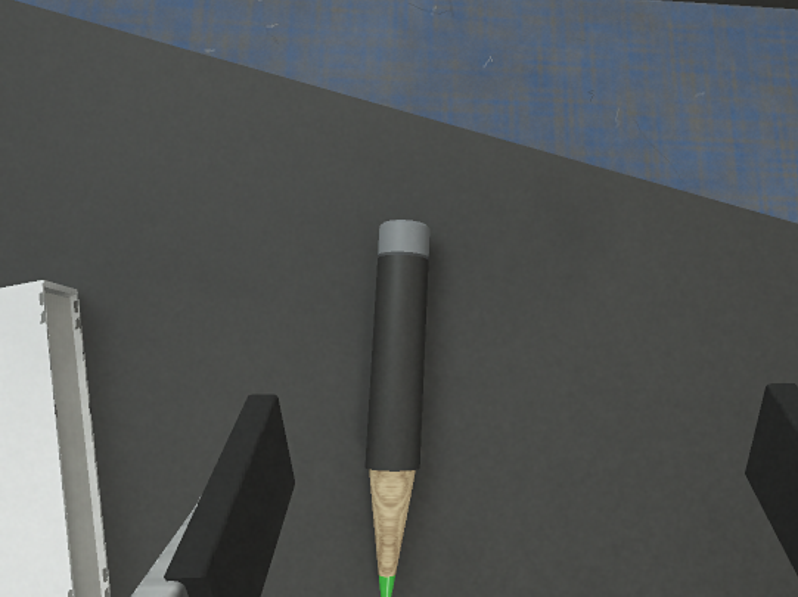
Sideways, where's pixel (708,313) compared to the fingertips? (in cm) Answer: Around 7.2 cm right.
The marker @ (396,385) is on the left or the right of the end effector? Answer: Going by the photo, left.
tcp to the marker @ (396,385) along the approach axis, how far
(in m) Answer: That'd be 0.043 m.
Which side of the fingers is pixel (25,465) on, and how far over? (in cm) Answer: Roughly 12.9 cm left for pixel (25,465).
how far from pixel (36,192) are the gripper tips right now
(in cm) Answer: approx 17.4 cm
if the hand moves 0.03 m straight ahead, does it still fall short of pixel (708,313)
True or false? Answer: True.
